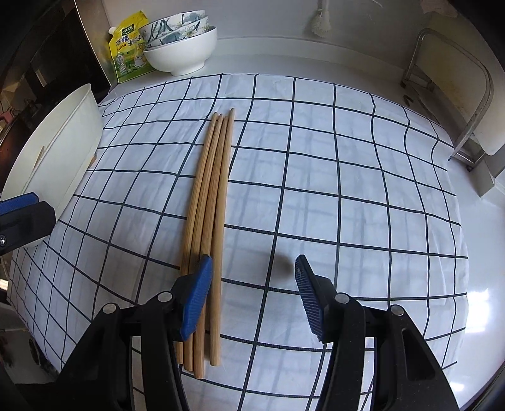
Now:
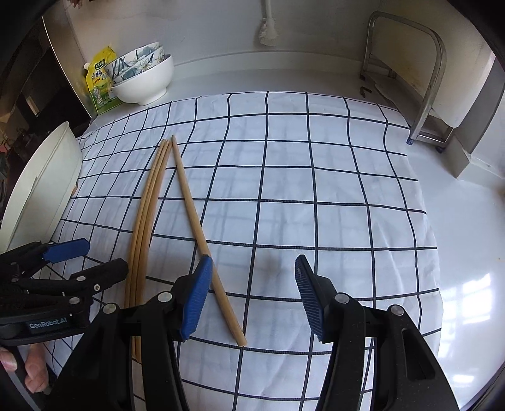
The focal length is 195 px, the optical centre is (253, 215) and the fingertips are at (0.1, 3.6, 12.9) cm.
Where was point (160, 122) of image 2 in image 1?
[208, 93]
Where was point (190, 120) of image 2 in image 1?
[246, 97]
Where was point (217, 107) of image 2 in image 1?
[280, 89]
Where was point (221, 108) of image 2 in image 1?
[285, 91]
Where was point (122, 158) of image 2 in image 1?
[159, 129]
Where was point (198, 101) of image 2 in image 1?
[257, 78]
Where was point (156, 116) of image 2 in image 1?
[202, 86]
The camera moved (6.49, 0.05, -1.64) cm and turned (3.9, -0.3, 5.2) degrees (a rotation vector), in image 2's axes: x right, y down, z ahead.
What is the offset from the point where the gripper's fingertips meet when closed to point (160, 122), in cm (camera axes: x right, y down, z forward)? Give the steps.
Same point in image 1: (208, 93)
Lens distortion: too large to triangulate
Depth ≈ 23.6 cm
Right of the camera ≈ -13.6 cm
Down from the camera ≈ -13.6 cm
Offset = (right, down, depth) − fingertips = (-13.6, -13.6, 23.6) − (0.1, 3.6, 12.9) = (-13.7, -17.2, 10.7) cm
Is that point where the fingertips would close? no
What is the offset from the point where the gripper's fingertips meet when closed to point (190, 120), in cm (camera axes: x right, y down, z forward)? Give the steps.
Same point in image 1: (246, 97)
Lens distortion: too large to triangulate
Depth ≈ 22.7 cm
Right of the camera ≈ -8.5 cm
Down from the camera ≈ -12.6 cm
Offset = (right, down, depth) − fingertips = (-8.5, -12.6, 22.7) − (0.1, 3.6, 12.9) = (-8.6, -16.2, 9.8) cm
Is that point where the fingertips would close? no
